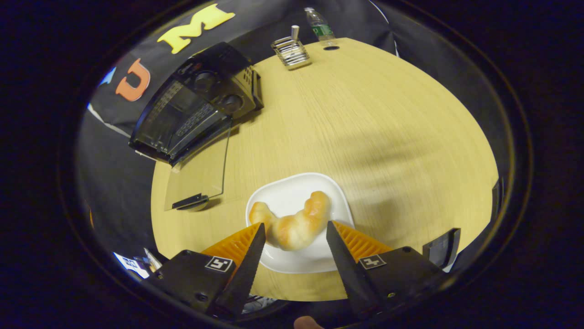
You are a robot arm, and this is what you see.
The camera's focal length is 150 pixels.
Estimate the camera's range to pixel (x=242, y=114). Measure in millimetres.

About 252 mm.

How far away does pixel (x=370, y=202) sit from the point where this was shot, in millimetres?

About 142 mm.

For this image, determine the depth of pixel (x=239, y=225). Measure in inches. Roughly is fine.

About 8 in.

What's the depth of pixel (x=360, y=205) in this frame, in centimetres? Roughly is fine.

About 15 cm.

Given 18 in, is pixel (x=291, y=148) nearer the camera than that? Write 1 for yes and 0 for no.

1

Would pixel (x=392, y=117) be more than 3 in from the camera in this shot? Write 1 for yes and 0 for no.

1

